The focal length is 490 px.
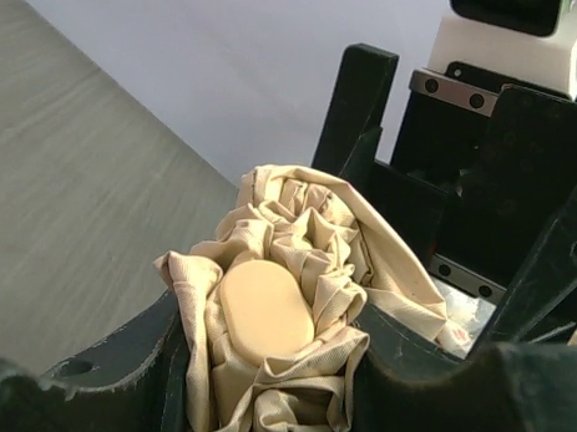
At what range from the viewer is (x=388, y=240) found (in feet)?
0.426

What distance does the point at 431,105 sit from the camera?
21.5 centimetres

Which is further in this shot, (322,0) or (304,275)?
(322,0)

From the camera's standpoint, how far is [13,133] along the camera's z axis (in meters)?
0.454

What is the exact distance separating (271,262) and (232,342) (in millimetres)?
28

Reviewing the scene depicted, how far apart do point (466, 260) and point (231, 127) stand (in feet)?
1.850

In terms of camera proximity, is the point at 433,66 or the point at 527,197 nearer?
the point at 527,197

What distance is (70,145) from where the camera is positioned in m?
0.508

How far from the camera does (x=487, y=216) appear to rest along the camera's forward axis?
0.664ft

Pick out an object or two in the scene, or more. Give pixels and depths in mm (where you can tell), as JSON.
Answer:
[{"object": "beige fabric", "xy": [290, 412]}, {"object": "pale knob handle", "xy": [267, 311], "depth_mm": 96}]

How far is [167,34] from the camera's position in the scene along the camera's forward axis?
673 millimetres

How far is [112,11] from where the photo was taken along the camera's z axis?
0.663 metres

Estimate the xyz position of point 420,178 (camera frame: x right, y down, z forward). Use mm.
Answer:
(59, -17, 221)

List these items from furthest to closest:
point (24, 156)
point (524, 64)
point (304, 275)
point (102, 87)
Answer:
point (102, 87), point (24, 156), point (524, 64), point (304, 275)

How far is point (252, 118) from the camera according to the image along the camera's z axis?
2.377ft

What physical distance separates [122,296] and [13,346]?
0.371ft

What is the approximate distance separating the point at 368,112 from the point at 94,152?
411mm

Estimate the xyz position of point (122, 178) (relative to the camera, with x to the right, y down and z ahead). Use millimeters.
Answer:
(-184, -42, 540)
